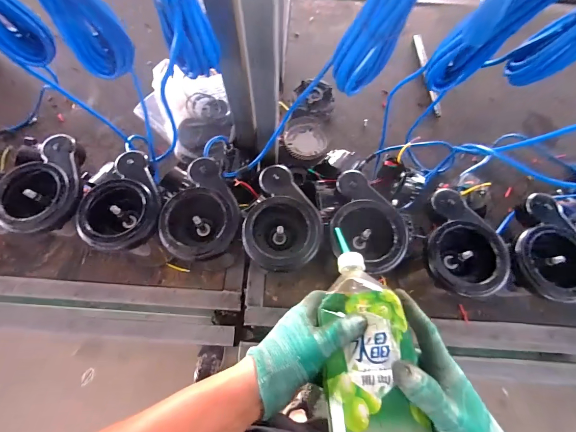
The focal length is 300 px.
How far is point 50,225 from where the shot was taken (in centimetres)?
46.0

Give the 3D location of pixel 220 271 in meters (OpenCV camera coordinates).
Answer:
(-0.137, 0.114, 0.615)

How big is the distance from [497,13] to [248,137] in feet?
1.52

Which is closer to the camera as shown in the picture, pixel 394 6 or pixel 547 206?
pixel 394 6

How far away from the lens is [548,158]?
2.335ft

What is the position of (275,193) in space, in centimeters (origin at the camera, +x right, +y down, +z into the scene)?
(-2.1, -3.6, 47.8)

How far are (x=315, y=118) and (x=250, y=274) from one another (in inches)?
15.74

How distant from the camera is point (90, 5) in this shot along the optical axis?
324mm

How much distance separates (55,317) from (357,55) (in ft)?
5.46

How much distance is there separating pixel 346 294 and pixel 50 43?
0.48m

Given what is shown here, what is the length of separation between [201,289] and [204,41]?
1.447 feet

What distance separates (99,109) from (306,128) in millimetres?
520

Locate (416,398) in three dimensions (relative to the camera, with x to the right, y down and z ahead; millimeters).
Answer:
(112, 159, 261)

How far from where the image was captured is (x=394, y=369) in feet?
0.90

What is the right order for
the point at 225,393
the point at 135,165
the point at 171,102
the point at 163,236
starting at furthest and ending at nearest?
the point at 171,102
the point at 135,165
the point at 163,236
the point at 225,393

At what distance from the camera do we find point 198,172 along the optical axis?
488mm

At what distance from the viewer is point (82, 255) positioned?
0.62 metres

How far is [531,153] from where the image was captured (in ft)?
2.40

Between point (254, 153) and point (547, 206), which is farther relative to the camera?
point (254, 153)

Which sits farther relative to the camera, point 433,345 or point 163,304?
point 163,304

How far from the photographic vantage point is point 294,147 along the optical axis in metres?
0.71

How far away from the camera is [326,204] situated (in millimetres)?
636

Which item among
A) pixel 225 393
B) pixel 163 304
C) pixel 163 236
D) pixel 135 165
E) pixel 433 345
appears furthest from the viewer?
pixel 163 304
